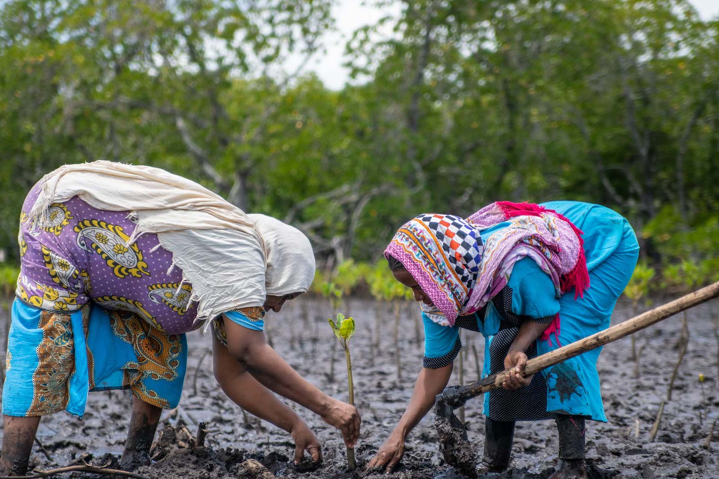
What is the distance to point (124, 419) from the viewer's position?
4.47 m

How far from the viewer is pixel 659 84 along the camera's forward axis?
15.3 metres

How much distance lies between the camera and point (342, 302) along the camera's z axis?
11890mm

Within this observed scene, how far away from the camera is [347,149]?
1365cm

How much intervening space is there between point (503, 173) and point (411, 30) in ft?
12.1

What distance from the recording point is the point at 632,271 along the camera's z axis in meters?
3.03

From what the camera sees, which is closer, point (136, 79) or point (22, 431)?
point (22, 431)

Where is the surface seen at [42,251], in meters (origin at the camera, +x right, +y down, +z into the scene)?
(-1.25, 0.05, 2.74)

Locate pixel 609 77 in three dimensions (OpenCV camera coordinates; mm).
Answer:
(5297, -3428, 15291)

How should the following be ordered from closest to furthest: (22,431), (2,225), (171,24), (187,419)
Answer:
(22,431) → (187,419) → (171,24) → (2,225)

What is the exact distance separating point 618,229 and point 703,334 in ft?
18.6

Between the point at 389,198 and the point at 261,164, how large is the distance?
9.14ft

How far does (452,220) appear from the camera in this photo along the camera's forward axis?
9.27ft

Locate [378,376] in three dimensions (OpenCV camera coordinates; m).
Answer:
(0.16, 1.15, 5.85)

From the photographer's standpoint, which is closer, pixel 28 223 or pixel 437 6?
pixel 28 223

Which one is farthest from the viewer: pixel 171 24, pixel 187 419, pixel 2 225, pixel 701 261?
pixel 2 225

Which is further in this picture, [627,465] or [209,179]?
[209,179]

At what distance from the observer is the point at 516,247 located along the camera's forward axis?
9.15 ft

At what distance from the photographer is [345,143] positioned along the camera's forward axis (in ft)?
44.8

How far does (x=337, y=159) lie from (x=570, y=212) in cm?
1101

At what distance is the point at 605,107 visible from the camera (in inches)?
629

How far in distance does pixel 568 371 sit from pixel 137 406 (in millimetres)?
2011

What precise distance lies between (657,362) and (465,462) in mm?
3870
